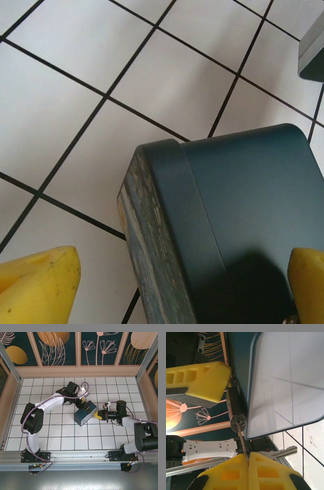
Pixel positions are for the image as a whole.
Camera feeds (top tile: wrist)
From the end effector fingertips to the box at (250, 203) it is 32 mm.
